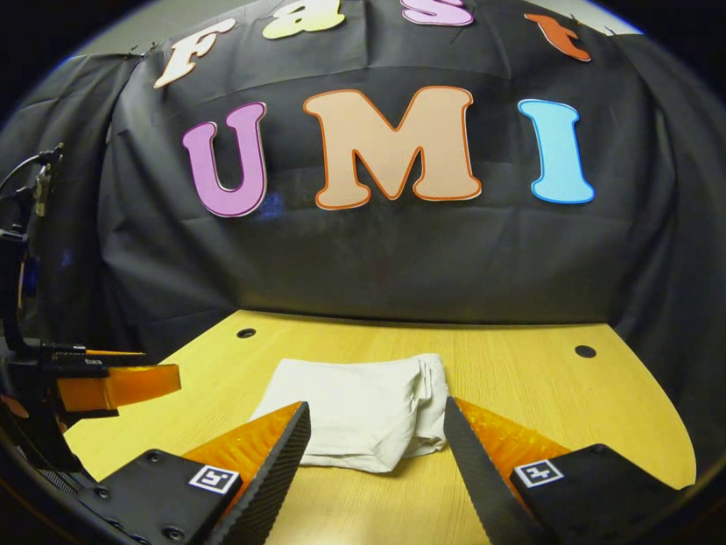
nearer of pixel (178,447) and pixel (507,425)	Pixel (507,425).
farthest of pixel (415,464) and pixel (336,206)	Pixel (336,206).
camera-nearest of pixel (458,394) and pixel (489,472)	Pixel (489,472).
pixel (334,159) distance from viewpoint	57.0 cm.
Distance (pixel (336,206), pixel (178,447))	63.4 cm.
